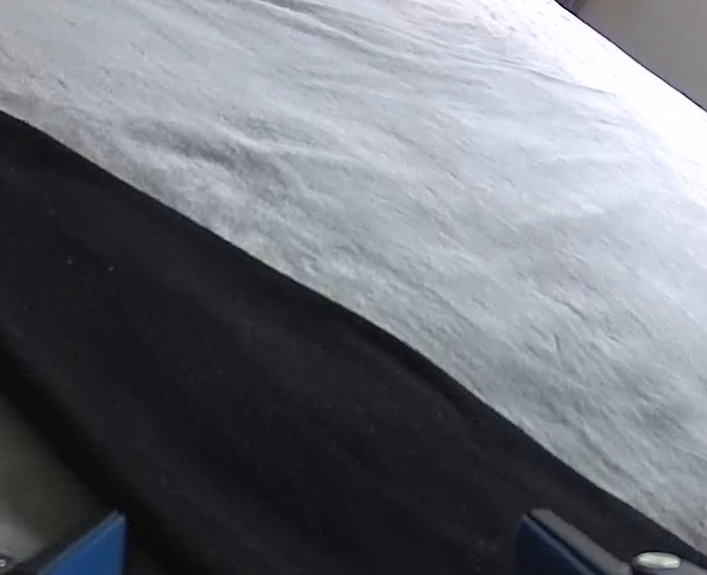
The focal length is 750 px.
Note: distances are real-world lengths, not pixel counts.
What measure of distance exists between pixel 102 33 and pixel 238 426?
0.283 m

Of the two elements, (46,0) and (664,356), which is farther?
(46,0)

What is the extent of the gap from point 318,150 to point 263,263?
0.123 metres

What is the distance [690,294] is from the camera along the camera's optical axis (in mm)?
437

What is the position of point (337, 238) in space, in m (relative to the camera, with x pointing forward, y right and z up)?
(0.299, -0.006, 0.020)

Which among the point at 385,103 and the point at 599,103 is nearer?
the point at 385,103

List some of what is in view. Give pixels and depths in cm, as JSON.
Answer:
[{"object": "long black sleeve", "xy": [148, 360], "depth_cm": 19.2}, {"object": "bed", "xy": [431, 118], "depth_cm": 46.9}]

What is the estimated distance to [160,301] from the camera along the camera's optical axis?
0.697ft

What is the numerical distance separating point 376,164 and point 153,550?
0.255m

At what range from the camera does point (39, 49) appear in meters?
0.335

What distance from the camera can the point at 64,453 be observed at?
16.1 centimetres

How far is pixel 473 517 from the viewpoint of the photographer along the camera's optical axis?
0.199m

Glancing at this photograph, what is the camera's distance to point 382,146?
39.3 cm

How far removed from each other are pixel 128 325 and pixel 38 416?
1.66 inches

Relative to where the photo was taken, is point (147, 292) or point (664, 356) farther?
point (664, 356)

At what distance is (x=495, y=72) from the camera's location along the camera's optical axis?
0.682 metres

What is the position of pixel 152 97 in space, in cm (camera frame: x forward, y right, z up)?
(33.6, -9.3, 9.0)

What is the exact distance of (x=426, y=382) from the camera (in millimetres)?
237
